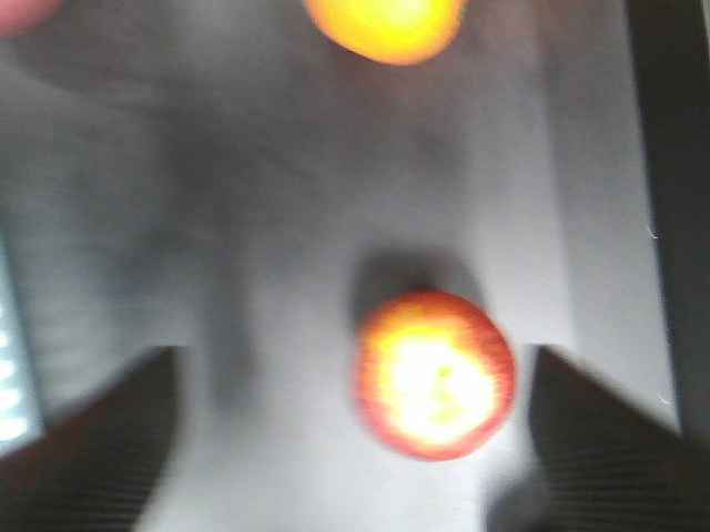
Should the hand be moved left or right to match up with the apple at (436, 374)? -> right
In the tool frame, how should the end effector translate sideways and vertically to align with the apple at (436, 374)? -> 32 mm right; 45 mm down
